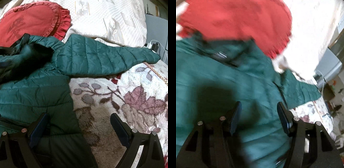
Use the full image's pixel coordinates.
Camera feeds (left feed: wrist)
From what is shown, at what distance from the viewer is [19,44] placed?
8.63 inches

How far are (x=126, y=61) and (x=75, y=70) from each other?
0.173m

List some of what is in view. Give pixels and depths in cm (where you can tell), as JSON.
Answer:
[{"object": "floral blanket", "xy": [135, 103], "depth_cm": 17.6}, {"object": "zipped pocket", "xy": [6, 121]}, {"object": "dark green quilted puffer jacket", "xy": [28, 93], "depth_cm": 11.4}, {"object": "white knitted cover", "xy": [116, 19]}, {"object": "red frilled cushion", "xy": [31, 23]}]

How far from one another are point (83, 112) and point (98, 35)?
0.314 m

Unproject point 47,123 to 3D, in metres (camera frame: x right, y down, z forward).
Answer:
(-0.048, 0.052, 0.088)

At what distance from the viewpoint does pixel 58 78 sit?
0.175 metres

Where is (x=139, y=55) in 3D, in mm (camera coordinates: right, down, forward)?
(201, -106, 226)

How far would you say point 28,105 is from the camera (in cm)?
9.3

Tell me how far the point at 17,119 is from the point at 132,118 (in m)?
0.205

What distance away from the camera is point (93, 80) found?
230 millimetres

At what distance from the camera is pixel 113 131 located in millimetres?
106

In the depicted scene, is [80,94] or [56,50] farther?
[56,50]

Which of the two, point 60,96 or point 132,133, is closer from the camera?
point 132,133

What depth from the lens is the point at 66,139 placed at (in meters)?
0.076

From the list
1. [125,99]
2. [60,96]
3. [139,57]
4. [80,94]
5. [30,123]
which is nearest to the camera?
[30,123]

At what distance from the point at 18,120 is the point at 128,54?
0.345 meters

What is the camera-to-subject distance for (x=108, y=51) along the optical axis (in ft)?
0.924

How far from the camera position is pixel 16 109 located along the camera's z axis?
0.082m
